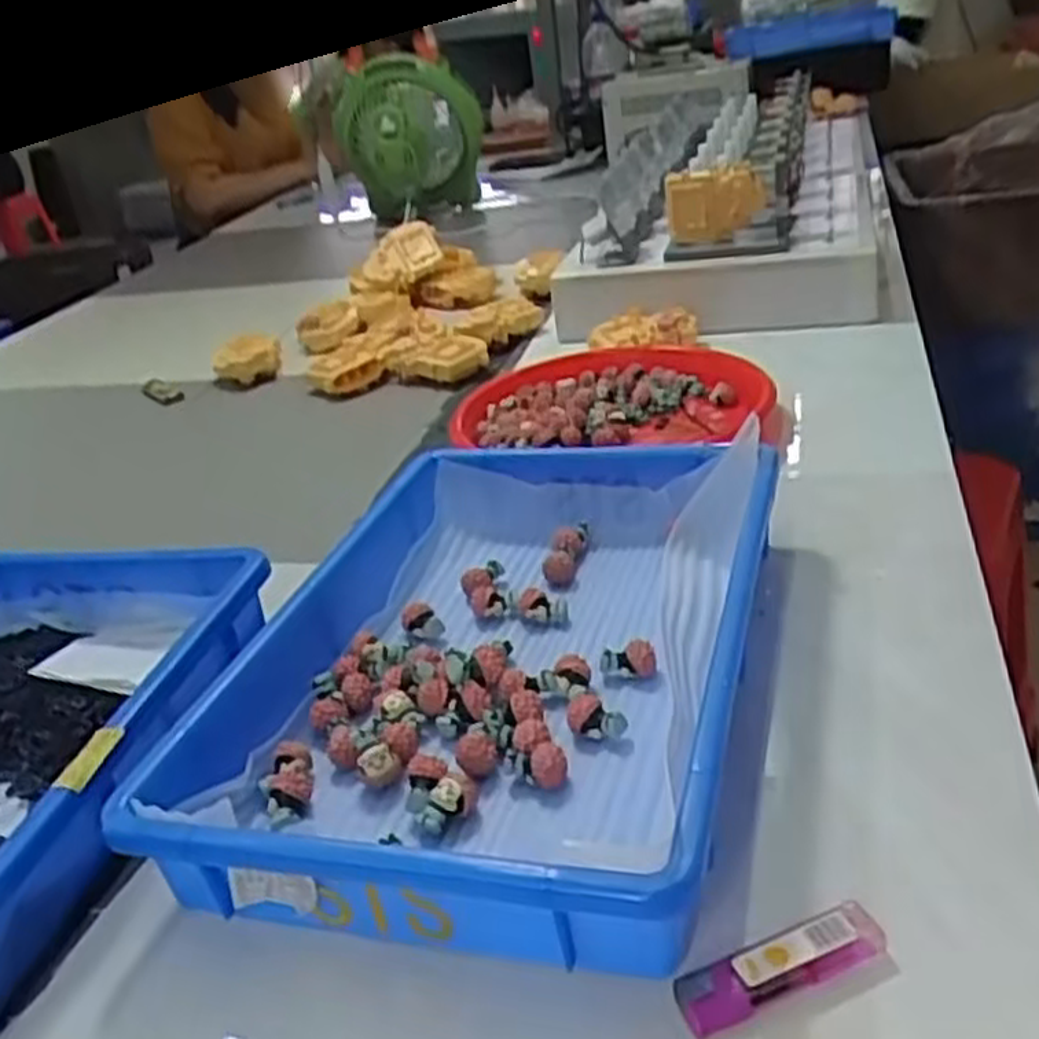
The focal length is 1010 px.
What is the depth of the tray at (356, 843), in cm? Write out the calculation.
Edge pixels: (101, 813), (717, 813)
Real size ≈ 32.5 cm
Size in pixels = 717 - 101 = 616 px
Distance = focal length × real size / size in pixels = 1010 × 32.5 / 616 = 53.3 cm
